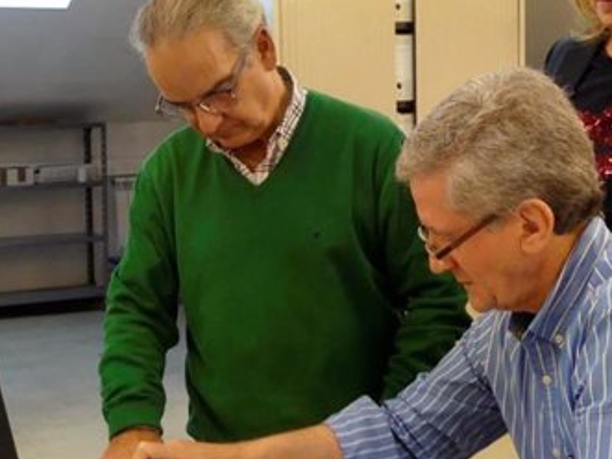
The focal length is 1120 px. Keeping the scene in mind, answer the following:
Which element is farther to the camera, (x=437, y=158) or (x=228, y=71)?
(x=228, y=71)

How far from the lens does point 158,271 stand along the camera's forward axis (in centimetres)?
170

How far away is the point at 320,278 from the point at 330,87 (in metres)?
3.16

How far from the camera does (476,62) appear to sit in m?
5.00

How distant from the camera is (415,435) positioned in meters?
1.46

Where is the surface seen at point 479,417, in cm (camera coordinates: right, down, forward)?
(22, 24, 146)

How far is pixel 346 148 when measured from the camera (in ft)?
5.34

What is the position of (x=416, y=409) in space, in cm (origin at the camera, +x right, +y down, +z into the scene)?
(14, 23, 146)

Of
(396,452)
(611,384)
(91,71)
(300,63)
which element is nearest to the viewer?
(611,384)

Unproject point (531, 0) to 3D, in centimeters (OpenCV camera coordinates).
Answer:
(109, -110, 544)

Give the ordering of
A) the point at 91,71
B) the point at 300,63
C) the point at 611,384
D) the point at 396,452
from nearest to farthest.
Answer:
the point at 611,384 < the point at 396,452 < the point at 300,63 < the point at 91,71

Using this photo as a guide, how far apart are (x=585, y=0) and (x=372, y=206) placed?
2.00ft

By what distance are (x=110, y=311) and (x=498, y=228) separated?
0.77 m

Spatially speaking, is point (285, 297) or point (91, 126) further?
point (91, 126)

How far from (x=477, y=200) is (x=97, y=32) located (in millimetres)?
5466

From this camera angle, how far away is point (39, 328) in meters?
6.96

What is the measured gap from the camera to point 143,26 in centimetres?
154

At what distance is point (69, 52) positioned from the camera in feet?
21.3

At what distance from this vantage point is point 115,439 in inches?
62.1

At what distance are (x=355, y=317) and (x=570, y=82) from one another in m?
0.59

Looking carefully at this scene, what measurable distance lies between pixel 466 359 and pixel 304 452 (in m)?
0.24

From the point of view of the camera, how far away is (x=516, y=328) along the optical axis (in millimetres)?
1284

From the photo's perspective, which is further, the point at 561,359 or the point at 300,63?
the point at 300,63
